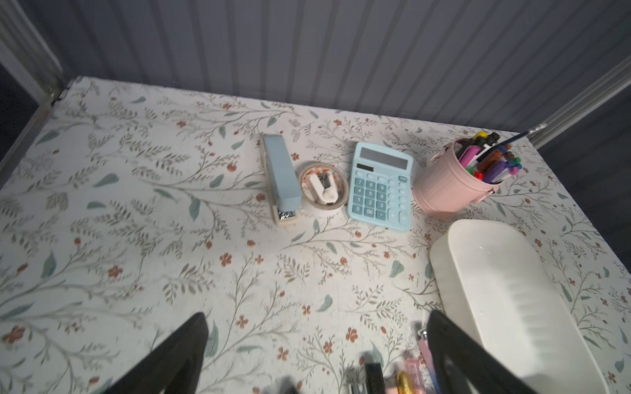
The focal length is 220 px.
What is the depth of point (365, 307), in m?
0.316
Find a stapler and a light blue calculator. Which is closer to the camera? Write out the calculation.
Stapler: pixel (279, 167), depth ~ 33.1 cm
Light blue calculator: pixel (382, 167), depth ~ 42.2 cm
Comparison: 33.1 < 42.2
Closer: stapler
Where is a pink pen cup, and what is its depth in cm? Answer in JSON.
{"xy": [445, 189], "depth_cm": 37.6}
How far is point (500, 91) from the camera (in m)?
0.539
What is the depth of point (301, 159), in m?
0.423
